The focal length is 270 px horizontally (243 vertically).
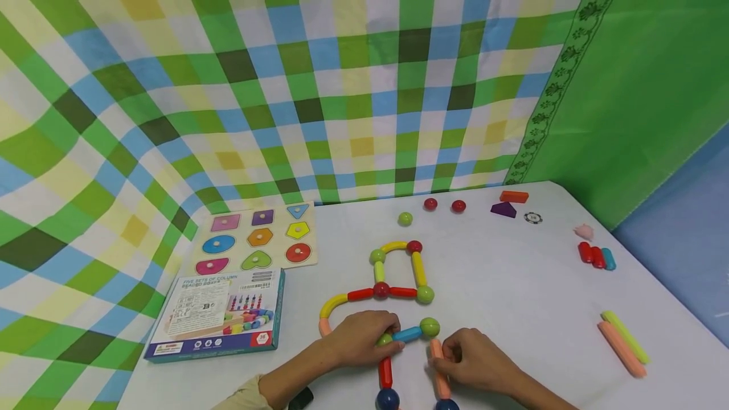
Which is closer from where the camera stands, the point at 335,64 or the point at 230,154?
the point at 335,64

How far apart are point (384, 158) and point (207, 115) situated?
389 mm

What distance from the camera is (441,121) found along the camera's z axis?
22.54 inches

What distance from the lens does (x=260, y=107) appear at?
53.2 cm

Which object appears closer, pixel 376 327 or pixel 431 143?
pixel 376 327

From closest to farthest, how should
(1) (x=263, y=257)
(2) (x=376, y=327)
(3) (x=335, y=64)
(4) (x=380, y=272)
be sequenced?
(2) (x=376, y=327), (3) (x=335, y=64), (4) (x=380, y=272), (1) (x=263, y=257)

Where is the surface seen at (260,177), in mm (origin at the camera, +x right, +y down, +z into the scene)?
(-250, -79, 671)

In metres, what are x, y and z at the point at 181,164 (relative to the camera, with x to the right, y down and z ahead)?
(-0.410, -0.106, 0.615)

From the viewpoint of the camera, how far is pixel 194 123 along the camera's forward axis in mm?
552

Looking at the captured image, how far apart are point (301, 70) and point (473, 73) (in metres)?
0.322

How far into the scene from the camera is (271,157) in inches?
24.75

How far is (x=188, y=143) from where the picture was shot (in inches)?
23.08

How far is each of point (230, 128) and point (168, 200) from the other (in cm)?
23.9

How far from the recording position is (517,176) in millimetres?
747

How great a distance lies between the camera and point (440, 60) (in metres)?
0.471

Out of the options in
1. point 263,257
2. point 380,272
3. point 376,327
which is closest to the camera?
point 376,327

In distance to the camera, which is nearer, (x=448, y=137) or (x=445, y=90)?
(x=445, y=90)

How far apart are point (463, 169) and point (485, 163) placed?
0.188 feet

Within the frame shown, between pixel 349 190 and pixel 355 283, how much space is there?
11.23 inches

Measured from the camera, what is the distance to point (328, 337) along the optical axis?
413 mm

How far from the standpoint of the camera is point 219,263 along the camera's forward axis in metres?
0.626

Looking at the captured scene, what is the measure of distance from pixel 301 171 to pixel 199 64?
300 mm

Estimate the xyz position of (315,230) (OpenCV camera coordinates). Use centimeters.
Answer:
(-11.3, 6.8, 67.7)
